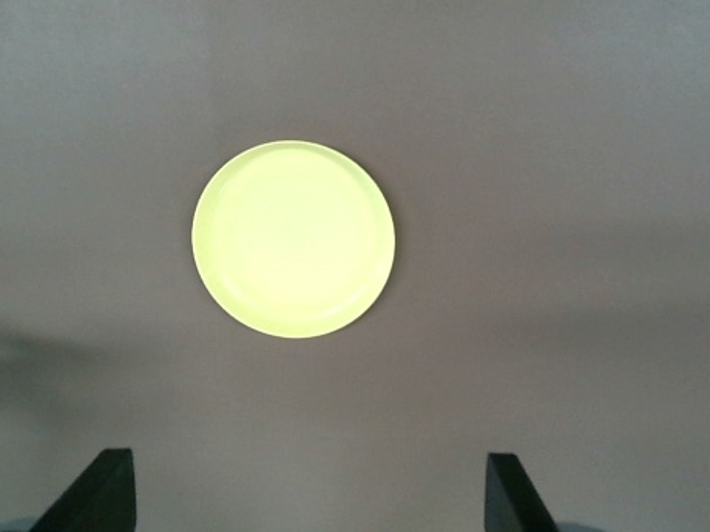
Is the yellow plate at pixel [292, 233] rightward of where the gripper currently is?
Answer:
no
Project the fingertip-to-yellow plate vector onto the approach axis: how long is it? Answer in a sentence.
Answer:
Along where the gripper points, the separation between its tips and the yellow plate is 40.1 cm.
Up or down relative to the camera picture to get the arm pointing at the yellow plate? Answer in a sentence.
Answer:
Aiming the end effector at the yellow plate requires, in the camera image, a move up.
